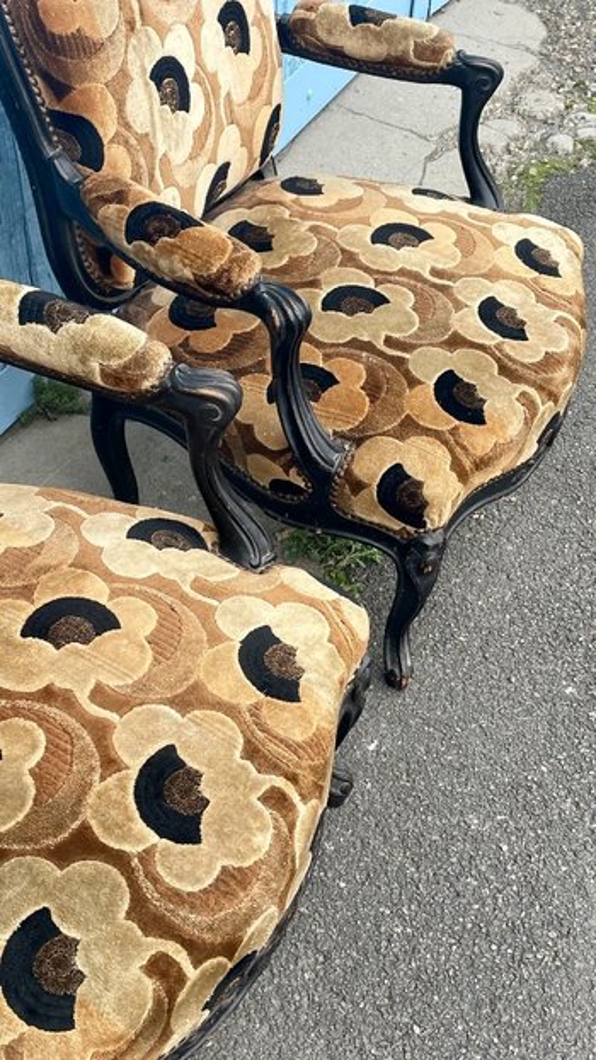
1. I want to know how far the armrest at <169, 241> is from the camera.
1.9 meters
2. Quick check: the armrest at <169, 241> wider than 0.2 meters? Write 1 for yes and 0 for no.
0
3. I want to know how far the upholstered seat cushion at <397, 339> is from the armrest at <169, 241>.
0.4 meters
